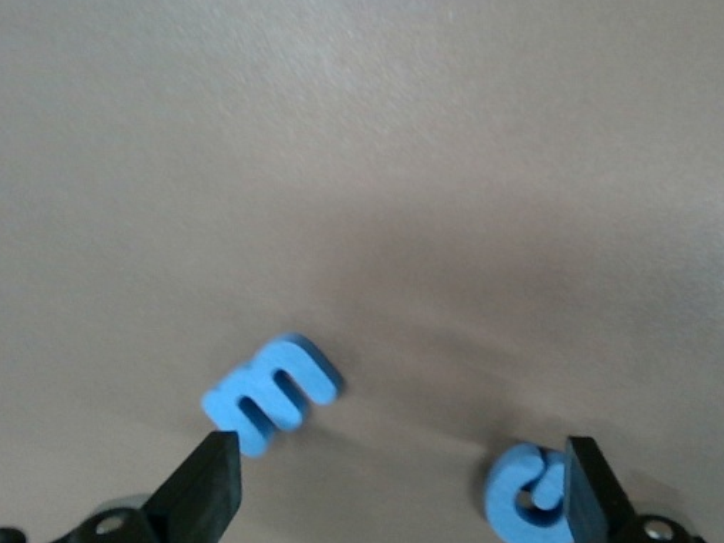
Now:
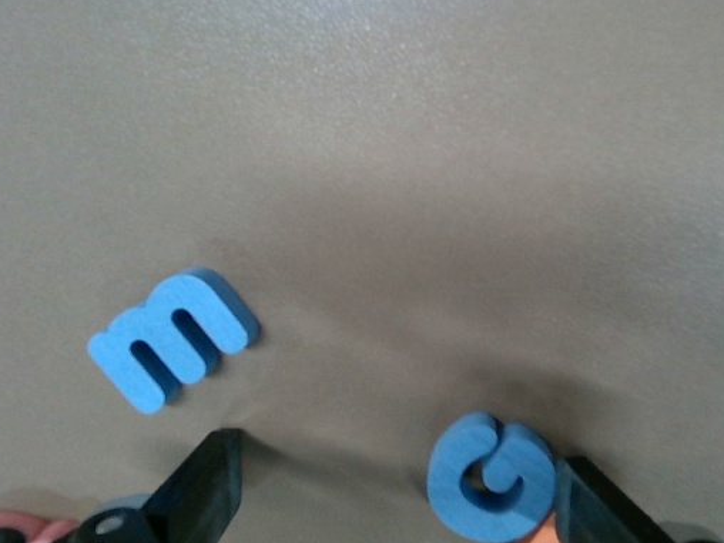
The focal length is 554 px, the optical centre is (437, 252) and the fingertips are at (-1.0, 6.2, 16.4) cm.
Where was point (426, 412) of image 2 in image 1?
[482, 444]
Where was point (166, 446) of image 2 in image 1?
[269, 484]
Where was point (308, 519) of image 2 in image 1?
[386, 542]
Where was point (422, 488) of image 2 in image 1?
[482, 510]
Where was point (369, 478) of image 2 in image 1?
[436, 504]
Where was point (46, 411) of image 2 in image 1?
[163, 458]
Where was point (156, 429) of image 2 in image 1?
[259, 470]
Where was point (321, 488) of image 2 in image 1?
[397, 516]
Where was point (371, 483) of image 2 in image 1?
[437, 509]
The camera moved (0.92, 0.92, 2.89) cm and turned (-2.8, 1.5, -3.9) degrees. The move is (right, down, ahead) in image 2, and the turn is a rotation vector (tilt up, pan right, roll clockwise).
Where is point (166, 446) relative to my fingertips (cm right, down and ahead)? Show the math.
Same point in image 1: (269, 484)
Lens distortion: small
Without the rotation = (269, 484) rotated by (2.8, -1.5, 3.9) degrees = (242, 442)
Parallax in x = 242 - 166 = 76 px
Pixels from centre = 242 - 437 = -195 px
Depth = (focal length * move right - pixels from centre * move ahead) / parallax = (554 * 0.92 - (-195) * 2.89) / 76 = (509.68 - (-563.55)) / 76 = 1073.23 / 76 = 14.1 cm
Right of the camera = (x - centre x) * depth / focal length = (166 - 437) * 14.1 / 554 = -6.9 cm
Down from the camera = (y - centre y) * depth / focal length = (446 - 252) * 14.1 / 554 = 4.9 cm
From the fingertips = (right, down, depth) - fingertips = (-6.9, 4.9, 14.1) - (-1.0, 6.2, 16.4) = (-5.9, -1.3, -2.3) cm
Between the fingers? no
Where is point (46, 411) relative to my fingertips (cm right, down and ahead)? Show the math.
Same point in image 1: (163, 458)
Lens distortion: small
Without the rotation = (163, 458) rotated by (2.8, -1.5, 3.9) degrees = (137, 411)
Parallax in x = 137 - 46 = 91 px
Pixels from centre = 137 - 437 = -300 px
Depth = (focal length * move right - pixels from centre * move ahead) / parallax = (554 * 0.92 - (-300) * 2.89) / 91 = (509.68 - (-867)) / 91 = 1376.68 / 91 = 15.1 cm
Right of the camera ~ -10.8 cm
Down from the camera ~ 4.4 cm
From the fingertips = (right, down, depth) - fingertips = (-10.8, 4.4, 15.1) - (-1.0, 6.2, 16.4) = (-9.8, -1.8, -1.3) cm
Between the fingers? no
